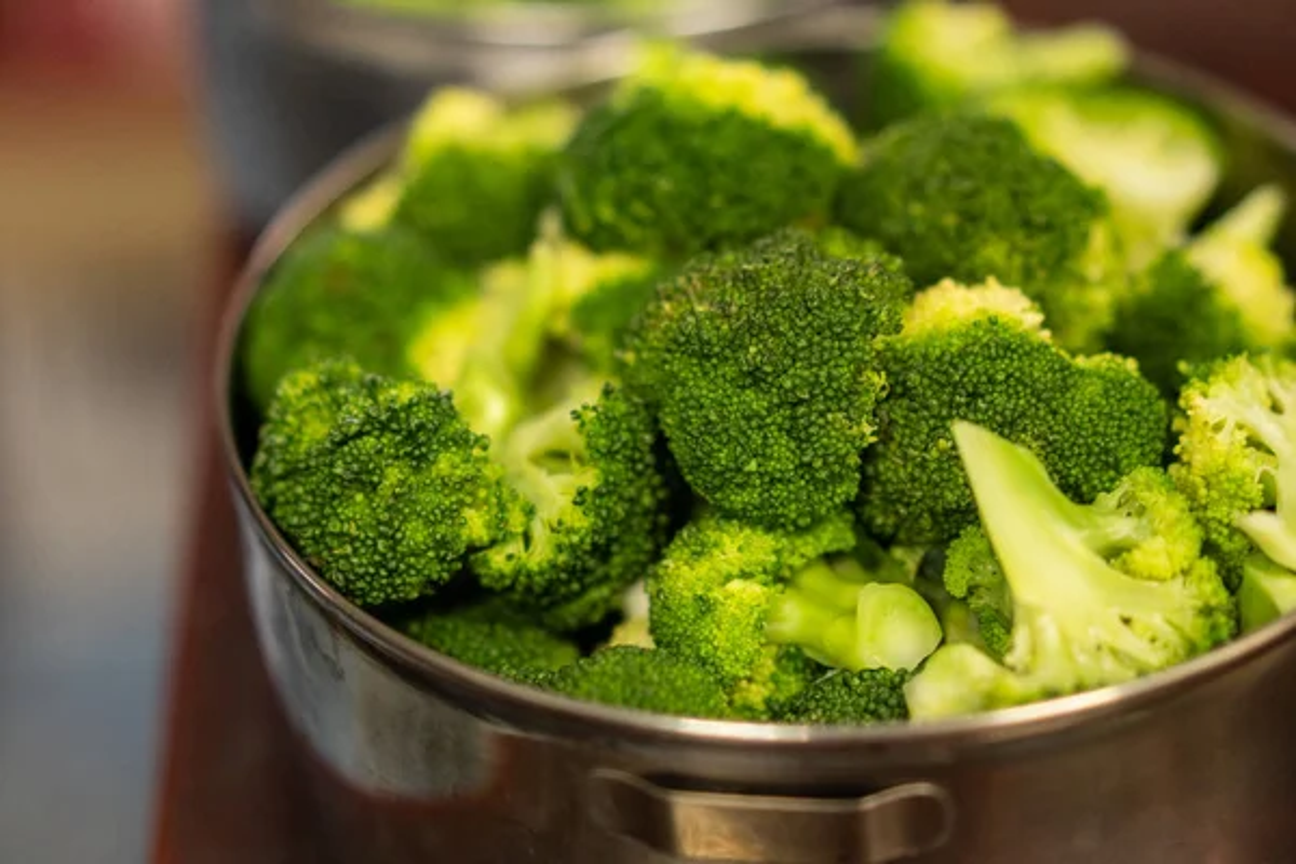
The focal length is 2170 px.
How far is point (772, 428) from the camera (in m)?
0.369
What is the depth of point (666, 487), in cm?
39.6
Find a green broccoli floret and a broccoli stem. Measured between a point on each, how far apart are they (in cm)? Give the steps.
Green broccoli floret: pixel (1078, 586), depth: about 35.0 cm
Broccoli stem: pixel (1059, 564), depth: about 34.9 cm
Offset across the image: about 0.5 cm
Depth offset = 35.0 - 34.9 = 0.1 cm
Distance = sqrt(offset across the image^2 + depth offset^2) = sqrt(0.5^2 + 0.1^2) = 0.5 cm
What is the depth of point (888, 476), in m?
0.373
